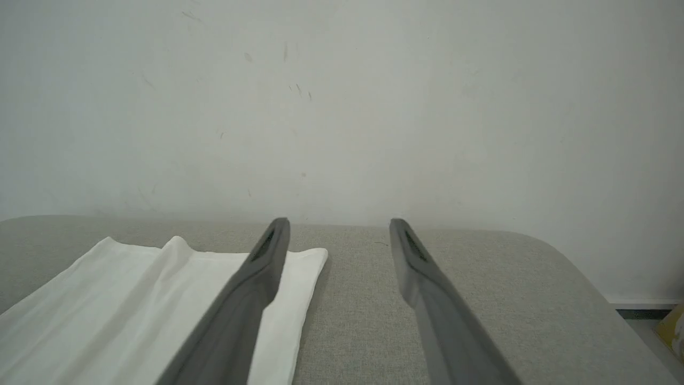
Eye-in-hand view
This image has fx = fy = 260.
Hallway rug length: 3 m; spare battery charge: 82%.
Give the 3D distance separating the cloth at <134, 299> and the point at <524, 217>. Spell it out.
Six hundred seventy-five millimetres.
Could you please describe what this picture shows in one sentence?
Two dark grey gripper fingers reach over a grey fabric-covered surface with a white cloth on its left side, in front of a pale, scuffed wall.
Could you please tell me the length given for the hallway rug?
The hallway rug's length is given as 3 m.
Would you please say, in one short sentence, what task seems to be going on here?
The gripper seems to be getting ready to handle or fold the white cloth.
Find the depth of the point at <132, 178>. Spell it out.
Five hundred eighty-eight millimetres.
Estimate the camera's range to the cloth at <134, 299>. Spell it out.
Two hundred ninety-five millimetres.
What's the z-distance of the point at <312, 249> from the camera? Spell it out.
Three hundred seventy millimetres.
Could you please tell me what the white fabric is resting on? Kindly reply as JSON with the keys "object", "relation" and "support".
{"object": "white fabric", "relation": "on", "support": "grey fabric-covered surface"}
